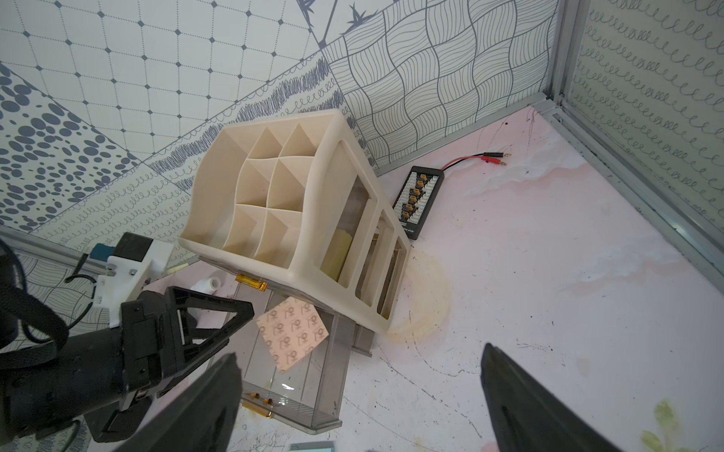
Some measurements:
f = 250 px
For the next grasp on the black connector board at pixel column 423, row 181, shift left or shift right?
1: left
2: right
2
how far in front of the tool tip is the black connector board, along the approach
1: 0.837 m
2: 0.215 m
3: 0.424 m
3
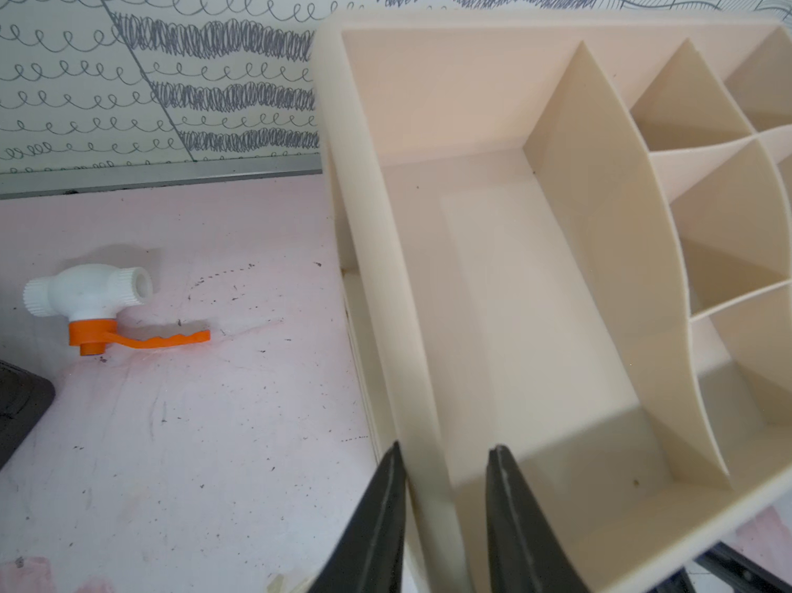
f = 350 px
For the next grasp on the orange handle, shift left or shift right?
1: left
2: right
1
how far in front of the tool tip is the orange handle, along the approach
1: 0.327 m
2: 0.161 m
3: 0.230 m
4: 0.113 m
2
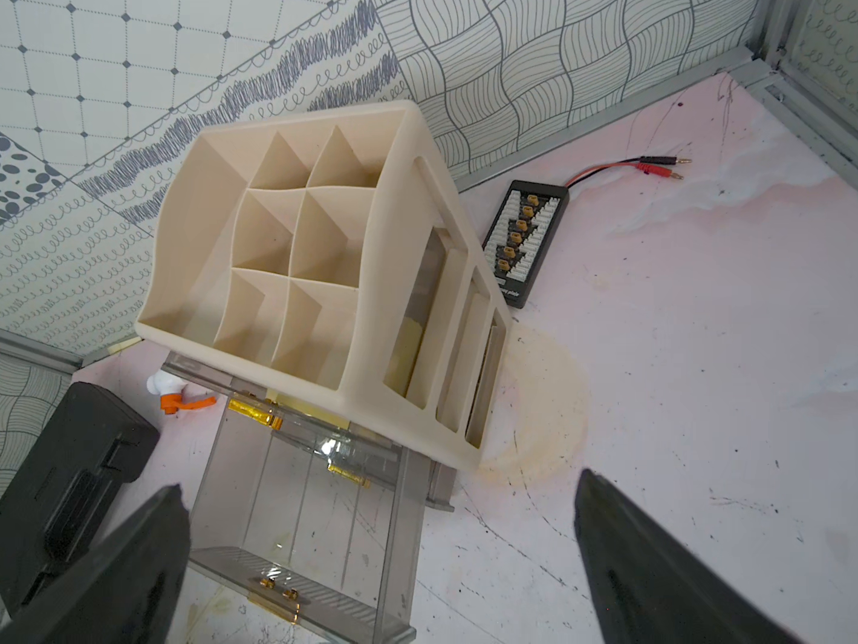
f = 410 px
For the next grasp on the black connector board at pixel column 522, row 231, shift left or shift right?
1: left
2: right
2
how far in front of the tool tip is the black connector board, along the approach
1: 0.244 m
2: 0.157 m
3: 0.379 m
3
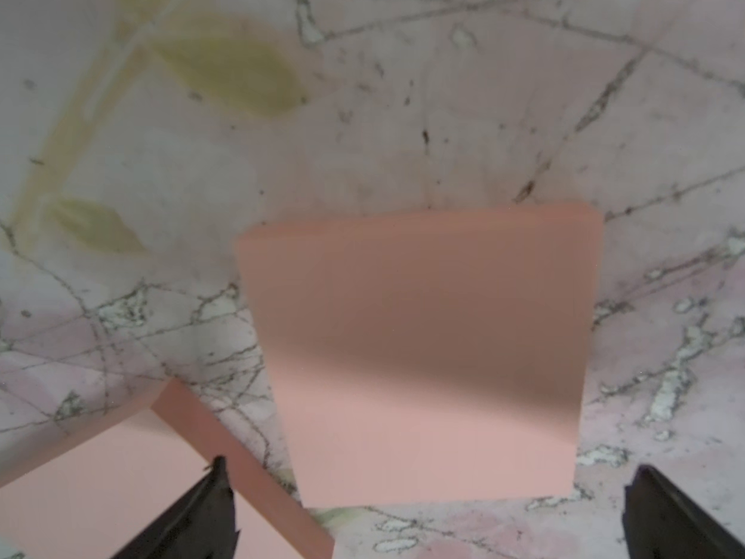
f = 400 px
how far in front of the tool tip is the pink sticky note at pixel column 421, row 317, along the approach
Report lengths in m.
0.015 m.
